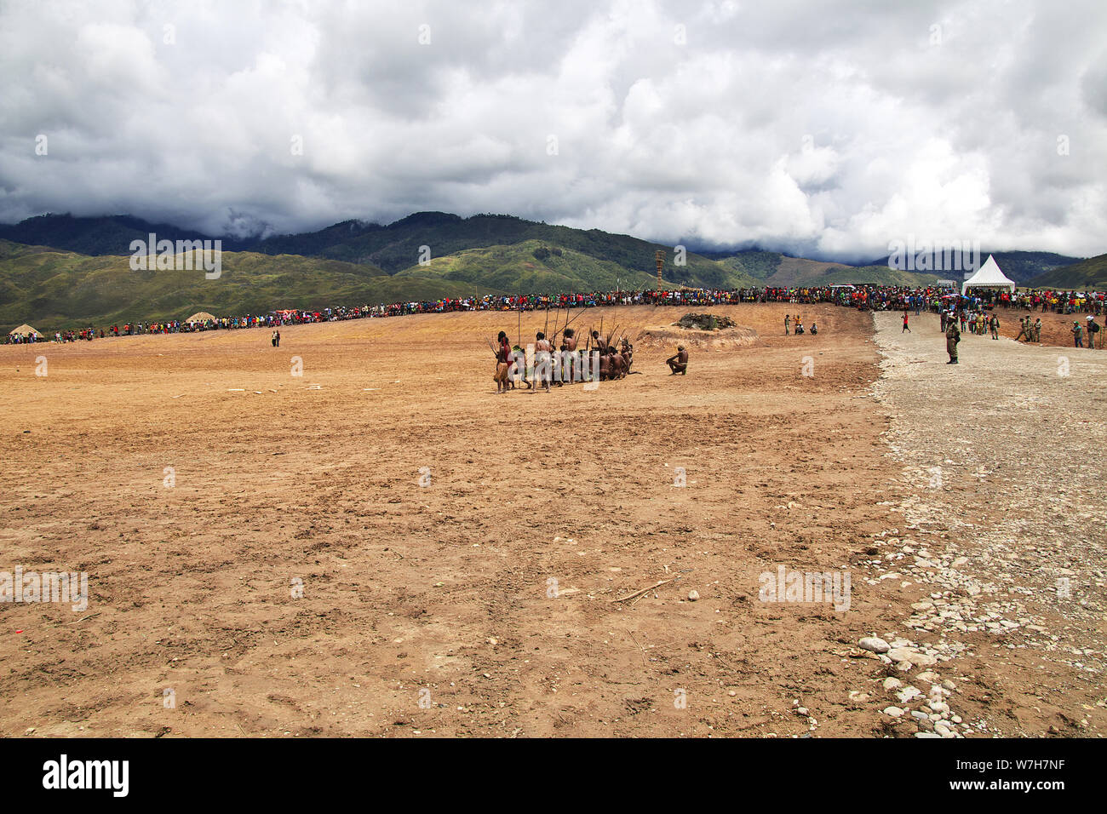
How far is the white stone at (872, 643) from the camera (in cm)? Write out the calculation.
Edges: (859, 639), (889, 650)
Physical size ~ 22.8 cm
Size in the image = sqrt((889 - 859)**2 + (650 - 639)**2) = 32 px
Focal length ~ 630 px
Depth = focal length * physical size / size in the image = 630 * 22.8 / 32 = 448.9 cm
